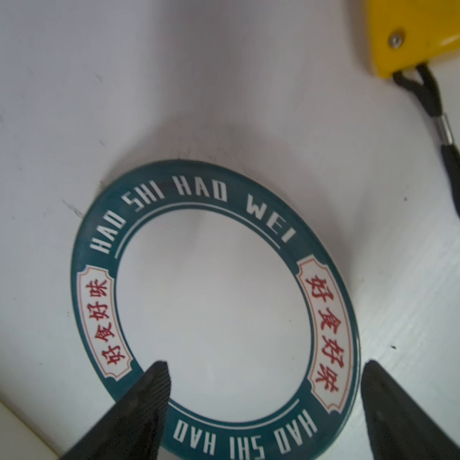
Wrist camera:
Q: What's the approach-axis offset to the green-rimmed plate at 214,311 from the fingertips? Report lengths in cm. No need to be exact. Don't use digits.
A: six centimetres
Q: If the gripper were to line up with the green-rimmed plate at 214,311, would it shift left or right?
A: left
